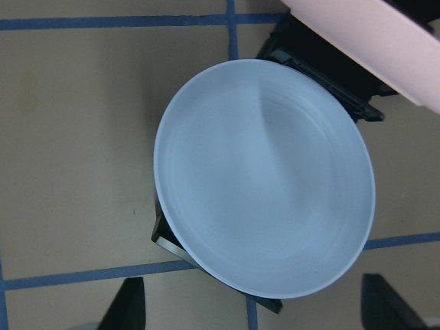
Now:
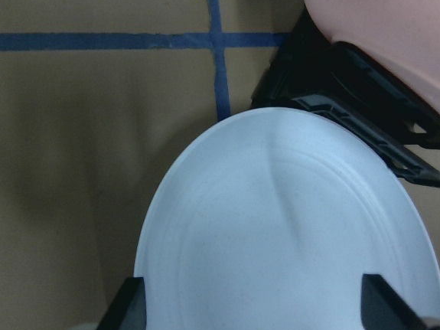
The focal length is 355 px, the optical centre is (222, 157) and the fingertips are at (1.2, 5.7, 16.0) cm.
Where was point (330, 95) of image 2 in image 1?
[287, 51]
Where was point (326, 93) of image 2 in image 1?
[284, 49]
